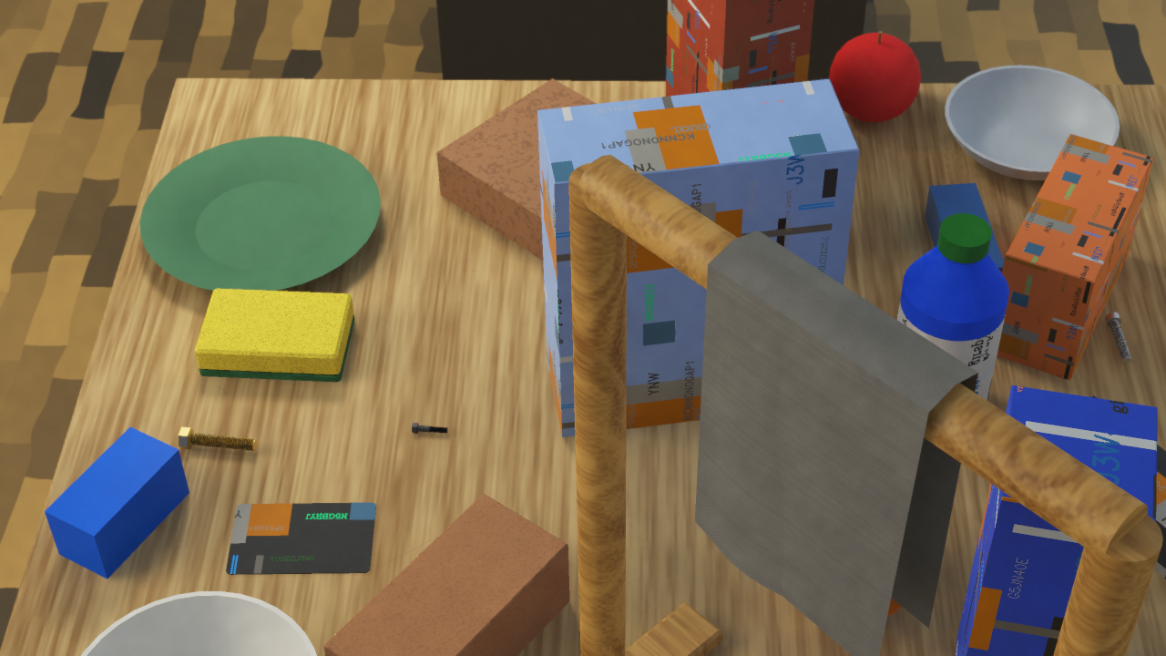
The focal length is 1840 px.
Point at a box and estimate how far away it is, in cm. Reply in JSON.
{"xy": [1070, 253], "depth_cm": 115.5}
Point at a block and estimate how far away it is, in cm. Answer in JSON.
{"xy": [117, 502], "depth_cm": 108.3}
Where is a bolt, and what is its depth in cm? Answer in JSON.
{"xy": [213, 440], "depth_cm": 116.0}
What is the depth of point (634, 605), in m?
1.074
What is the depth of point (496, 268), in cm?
128.3
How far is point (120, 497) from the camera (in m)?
1.086
